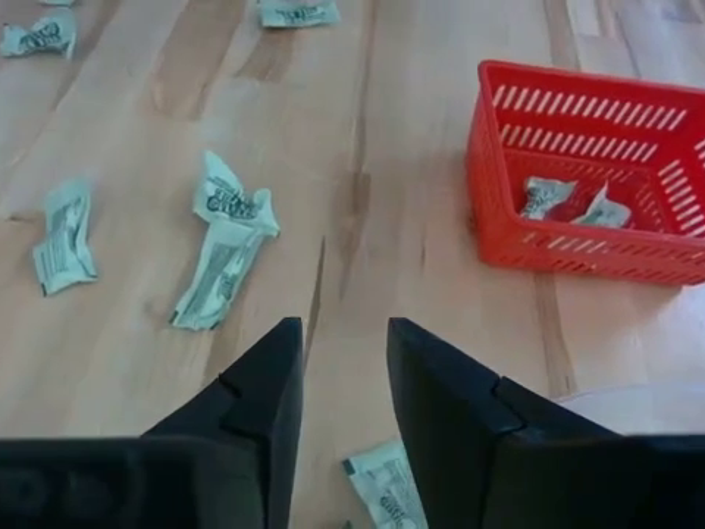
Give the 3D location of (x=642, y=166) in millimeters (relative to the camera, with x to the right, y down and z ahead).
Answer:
(186, -63, 326)

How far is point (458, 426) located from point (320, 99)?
0.921ft

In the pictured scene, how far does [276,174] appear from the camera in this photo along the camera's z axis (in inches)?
10.98

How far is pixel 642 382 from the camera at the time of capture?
252 mm

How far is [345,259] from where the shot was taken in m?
0.26

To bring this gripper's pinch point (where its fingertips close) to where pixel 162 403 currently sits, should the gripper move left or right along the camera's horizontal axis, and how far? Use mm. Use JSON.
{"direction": "left", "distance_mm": 84}

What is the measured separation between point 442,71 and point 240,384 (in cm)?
33.3

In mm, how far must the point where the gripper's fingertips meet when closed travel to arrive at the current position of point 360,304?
136

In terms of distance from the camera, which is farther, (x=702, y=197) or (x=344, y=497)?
(x=702, y=197)

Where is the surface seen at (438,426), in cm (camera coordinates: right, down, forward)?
(1.4, 2.7, 8.1)

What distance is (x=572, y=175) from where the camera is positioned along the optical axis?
1.039 feet

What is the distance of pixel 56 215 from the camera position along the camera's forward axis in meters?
0.23

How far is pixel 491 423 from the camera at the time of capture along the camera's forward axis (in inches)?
2.58

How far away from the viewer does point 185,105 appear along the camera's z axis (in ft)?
0.96

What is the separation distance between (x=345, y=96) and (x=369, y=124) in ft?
0.09

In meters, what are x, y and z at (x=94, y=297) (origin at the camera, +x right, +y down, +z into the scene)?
(-0.124, 0.016, 0.221)

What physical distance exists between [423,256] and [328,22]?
20.9cm

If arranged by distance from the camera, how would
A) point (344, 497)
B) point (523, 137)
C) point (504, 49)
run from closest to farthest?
point (344, 497) < point (523, 137) < point (504, 49)

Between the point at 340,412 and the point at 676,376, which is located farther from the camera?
the point at 676,376

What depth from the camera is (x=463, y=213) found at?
0.29 meters

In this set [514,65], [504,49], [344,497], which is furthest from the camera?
[504,49]

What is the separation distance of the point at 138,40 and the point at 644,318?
35.8cm

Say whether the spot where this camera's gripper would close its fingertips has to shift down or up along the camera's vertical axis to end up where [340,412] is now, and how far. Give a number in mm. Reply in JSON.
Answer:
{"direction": "down", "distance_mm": 48}

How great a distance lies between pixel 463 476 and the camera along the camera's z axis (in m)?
0.07

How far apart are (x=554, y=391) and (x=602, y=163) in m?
0.16

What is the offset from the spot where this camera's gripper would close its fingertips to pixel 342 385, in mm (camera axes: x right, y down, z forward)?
(-5, 38, 113)

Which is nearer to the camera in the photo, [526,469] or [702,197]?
[526,469]
